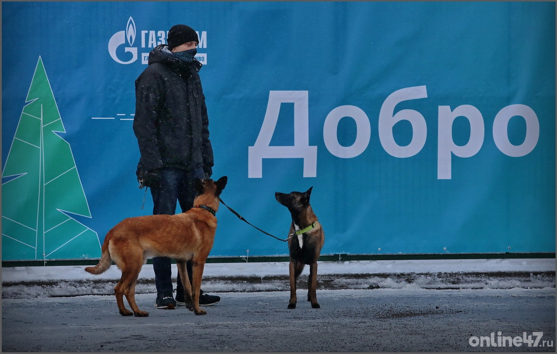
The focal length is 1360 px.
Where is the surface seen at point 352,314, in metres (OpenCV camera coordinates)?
(0.60, 1.11, 10.94)

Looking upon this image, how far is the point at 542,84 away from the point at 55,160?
4.76 meters

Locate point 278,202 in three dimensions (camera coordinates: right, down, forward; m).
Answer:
(0.00, 0.24, 12.66)

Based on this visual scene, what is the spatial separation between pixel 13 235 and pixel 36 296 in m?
0.63

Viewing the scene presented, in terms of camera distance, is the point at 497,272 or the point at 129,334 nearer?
the point at 129,334

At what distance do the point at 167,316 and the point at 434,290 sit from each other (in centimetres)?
348

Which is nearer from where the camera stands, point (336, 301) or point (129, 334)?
point (129, 334)

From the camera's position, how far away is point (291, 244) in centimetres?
1157

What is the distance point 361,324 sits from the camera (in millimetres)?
10242

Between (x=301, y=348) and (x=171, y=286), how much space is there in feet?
9.40

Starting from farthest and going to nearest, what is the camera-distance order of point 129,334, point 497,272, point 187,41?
point 497,272, point 187,41, point 129,334

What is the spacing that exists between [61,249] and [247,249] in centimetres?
176

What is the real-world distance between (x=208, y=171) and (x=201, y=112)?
1.84 ft

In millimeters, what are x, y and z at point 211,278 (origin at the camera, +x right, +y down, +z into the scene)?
(-641, 973, 13078)

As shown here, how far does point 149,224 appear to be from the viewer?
34.2 feet

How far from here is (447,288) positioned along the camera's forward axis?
13383mm

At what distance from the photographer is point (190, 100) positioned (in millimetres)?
11469

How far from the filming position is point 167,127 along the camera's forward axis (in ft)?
37.3

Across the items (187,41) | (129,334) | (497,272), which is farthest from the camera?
(497,272)

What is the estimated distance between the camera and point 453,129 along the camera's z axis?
13258 millimetres

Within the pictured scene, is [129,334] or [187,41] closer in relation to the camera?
[129,334]

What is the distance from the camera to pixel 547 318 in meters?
10.7

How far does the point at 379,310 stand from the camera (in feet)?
37.1
